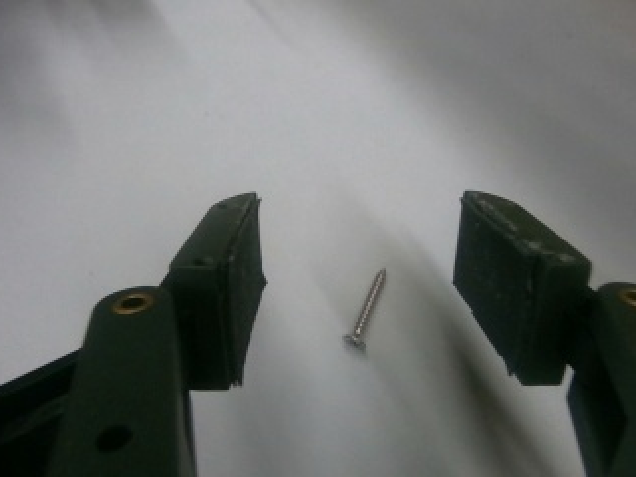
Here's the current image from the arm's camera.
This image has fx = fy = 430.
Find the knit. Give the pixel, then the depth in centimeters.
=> no knit in this image
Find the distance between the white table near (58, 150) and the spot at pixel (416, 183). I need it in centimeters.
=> 15.3 centimetres
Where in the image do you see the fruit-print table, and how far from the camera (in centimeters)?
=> can't see any fruit-print table
